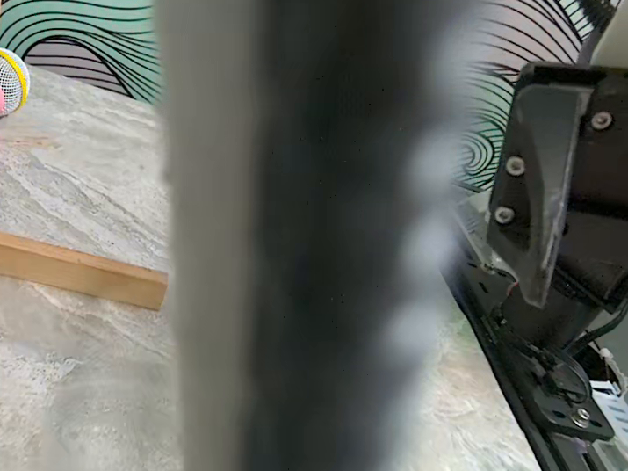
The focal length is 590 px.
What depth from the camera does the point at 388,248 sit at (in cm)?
5.3

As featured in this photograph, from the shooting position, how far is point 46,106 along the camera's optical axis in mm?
533

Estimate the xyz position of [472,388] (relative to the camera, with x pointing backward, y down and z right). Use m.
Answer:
(-0.478, 0.114, 0.118)

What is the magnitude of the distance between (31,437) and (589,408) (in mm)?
431

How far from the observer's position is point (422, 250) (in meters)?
0.057

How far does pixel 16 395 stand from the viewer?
289 millimetres

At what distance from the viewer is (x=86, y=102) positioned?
57.3cm

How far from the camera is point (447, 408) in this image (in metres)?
0.447

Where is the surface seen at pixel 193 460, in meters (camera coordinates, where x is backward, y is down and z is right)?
(-0.058, 0.022, -0.013)

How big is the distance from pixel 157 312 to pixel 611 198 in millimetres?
262

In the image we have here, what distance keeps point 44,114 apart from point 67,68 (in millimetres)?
166

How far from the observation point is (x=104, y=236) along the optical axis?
0.424m

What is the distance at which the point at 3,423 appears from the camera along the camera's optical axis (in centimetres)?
27.2

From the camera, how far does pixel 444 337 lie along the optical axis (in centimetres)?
52.1

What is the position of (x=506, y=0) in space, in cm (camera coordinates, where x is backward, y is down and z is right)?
(-73.3, -24.2, 20.6)

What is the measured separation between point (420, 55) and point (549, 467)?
45.9cm
